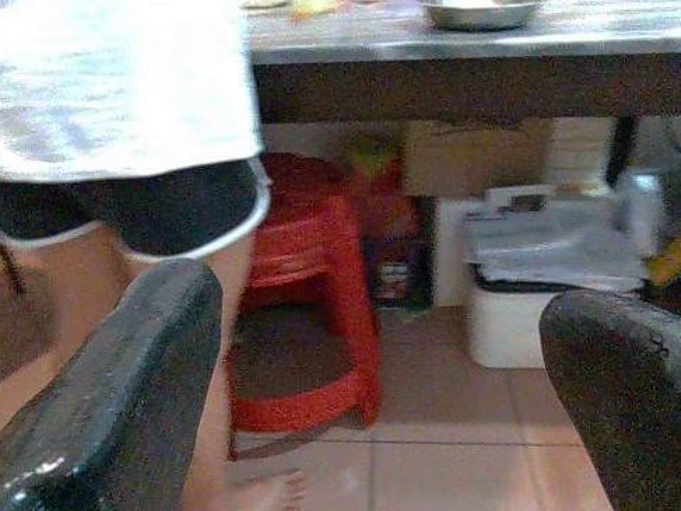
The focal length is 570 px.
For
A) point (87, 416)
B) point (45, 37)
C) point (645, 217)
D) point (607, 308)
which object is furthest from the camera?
point (645, 217)

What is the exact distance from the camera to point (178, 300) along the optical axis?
8.6cm

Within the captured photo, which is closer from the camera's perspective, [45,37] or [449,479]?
[45,37]

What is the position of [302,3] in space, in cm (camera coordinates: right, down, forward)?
(-5.7, -38.3, 86.8)

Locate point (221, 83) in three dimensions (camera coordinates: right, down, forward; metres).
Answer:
(-0.112, -0.163, 0.544)

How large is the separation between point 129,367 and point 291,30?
0.784 meters

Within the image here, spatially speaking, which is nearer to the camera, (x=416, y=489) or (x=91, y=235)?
(x=91, y=235)

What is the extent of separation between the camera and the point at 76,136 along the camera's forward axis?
0.505m

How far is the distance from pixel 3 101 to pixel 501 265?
87.1 centimetres

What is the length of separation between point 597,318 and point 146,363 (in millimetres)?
67

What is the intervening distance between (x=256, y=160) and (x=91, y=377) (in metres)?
0.559

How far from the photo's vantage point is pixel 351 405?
106.2 cm

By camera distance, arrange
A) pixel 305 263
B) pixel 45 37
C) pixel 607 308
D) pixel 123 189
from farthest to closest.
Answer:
pixel 305 263 > pixel 123 189 > pixel 45 37 > pixel 607 308

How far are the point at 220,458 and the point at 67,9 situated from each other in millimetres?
633

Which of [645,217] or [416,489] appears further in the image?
[645,217]

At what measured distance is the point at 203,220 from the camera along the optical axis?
22.87 inches

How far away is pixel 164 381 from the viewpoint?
7.4cm

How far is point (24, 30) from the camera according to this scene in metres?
0.480

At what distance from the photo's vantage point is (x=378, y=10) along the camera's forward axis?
0.890 metres

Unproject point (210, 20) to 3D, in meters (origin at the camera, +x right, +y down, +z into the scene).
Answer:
(-0.118, -0.215, 0.523)

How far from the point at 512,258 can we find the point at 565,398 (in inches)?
41.49

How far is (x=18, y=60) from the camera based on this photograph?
1.600ft

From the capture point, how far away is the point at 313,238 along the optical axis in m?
0.902
